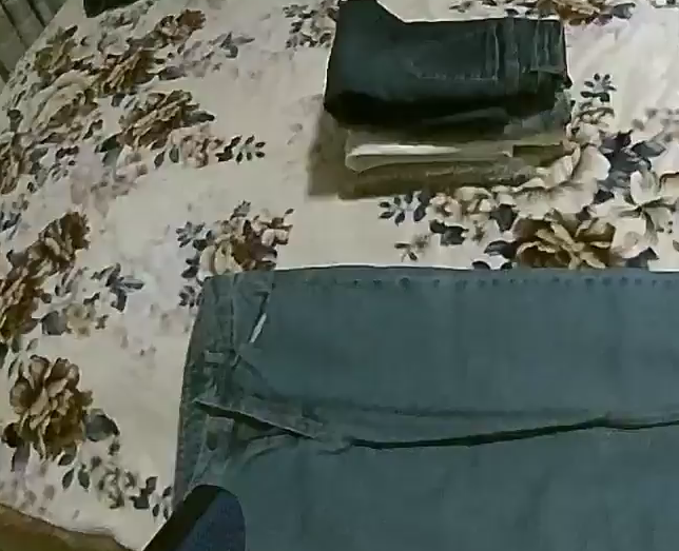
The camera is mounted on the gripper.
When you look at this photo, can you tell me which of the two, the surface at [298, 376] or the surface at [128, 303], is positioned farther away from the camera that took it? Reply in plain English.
The surface at [128, 303] is farther.
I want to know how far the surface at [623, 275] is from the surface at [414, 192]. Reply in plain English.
13.6 inches or so.
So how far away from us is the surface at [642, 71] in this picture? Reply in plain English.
Somewhere near 39.7 inches.
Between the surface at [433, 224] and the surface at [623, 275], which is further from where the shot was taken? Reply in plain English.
That would be the surface at [433, 224].
